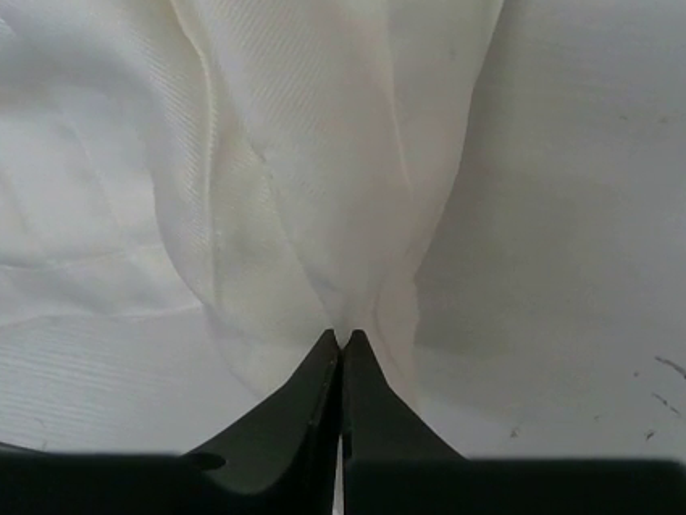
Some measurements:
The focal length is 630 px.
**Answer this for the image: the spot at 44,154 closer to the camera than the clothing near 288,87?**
No.

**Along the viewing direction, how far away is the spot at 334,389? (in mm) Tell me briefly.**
From the lens, the spot at 334,389 is about 113mm away.

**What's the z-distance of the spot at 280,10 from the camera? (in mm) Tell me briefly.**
Along the camera's viewing axis, the spot at 280,10 is 121mm out.

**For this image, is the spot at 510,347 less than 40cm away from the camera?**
Yes.

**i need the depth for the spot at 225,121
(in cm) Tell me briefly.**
In camera coordinates, the spot at 225,121 has a depth of 13.2cm.

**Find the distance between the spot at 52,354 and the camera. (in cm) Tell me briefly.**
The spot at 52,354 has a depth from the camera of 29.9cm.

